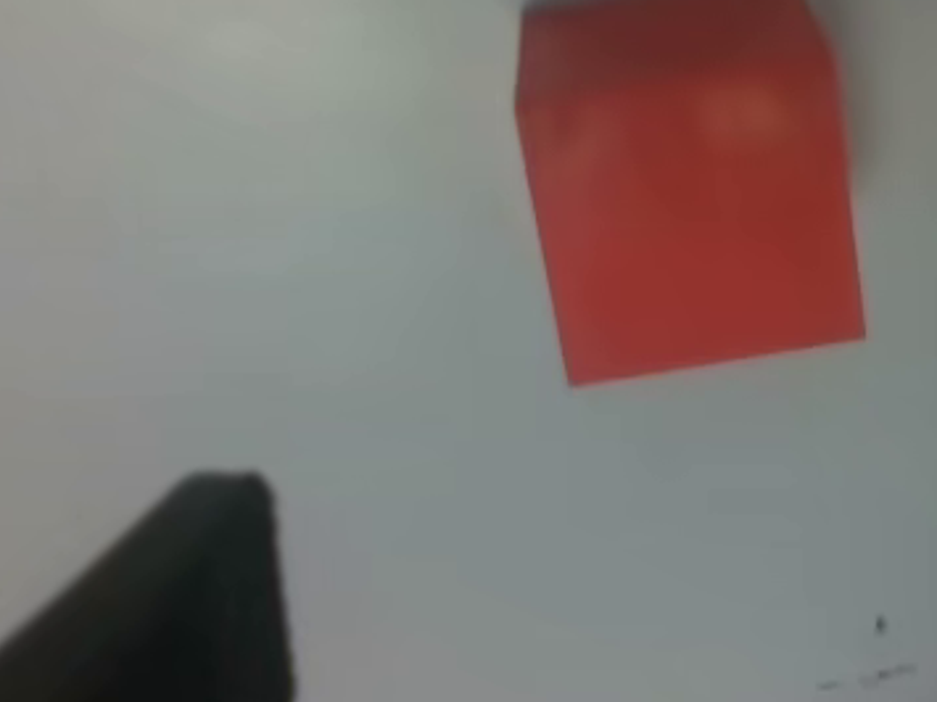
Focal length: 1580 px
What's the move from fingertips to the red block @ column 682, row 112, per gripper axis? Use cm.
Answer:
0.3 centimeters to the right, 0.3 centimeters up, 7.9 centimeters forward
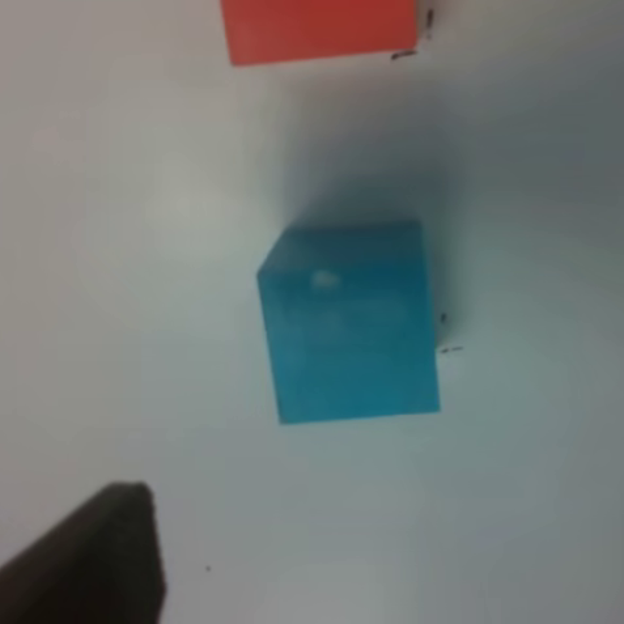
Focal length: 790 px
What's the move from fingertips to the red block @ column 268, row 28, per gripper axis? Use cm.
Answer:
3.0 centimeters to the left, 6.6 centimeters up, 7.7 centimeters forward
